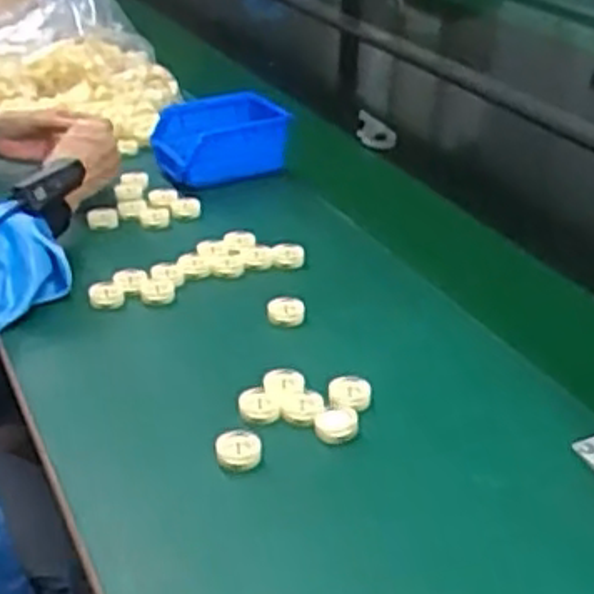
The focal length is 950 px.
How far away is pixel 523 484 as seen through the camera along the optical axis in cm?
66.0

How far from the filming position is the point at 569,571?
1.989ft

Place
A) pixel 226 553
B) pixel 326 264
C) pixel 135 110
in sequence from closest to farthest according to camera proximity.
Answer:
pixel 226 553, pixel 326 264, pixel 135 110

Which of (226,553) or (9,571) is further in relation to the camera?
(9,571)

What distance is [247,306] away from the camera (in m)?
0.871

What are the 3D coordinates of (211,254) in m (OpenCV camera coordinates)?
(-0.084, -0.042, 0.927)

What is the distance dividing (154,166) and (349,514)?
59.8 cm

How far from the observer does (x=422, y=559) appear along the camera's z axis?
608 millimetres

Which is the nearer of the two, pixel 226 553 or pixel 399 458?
pixel 226 553

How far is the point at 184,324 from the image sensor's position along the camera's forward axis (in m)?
0.853

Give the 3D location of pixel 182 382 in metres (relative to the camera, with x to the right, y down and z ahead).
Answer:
(-0.091, 0.068, 0.757)

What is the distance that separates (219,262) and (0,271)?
0.670ft

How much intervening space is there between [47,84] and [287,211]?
0.482m

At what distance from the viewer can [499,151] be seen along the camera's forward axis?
5.563 ft

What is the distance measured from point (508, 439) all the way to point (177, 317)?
322 millimetres

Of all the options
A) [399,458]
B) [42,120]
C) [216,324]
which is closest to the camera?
[399,458]

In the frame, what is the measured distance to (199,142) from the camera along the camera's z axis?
1.080m

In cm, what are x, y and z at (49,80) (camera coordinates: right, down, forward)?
(-34.3, -29.9, 130.2)

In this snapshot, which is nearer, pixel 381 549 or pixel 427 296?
pixel 381 549

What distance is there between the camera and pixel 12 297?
848mm

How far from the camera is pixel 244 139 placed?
1069mm

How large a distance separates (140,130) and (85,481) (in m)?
0.629

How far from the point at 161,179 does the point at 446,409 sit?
51.5cm
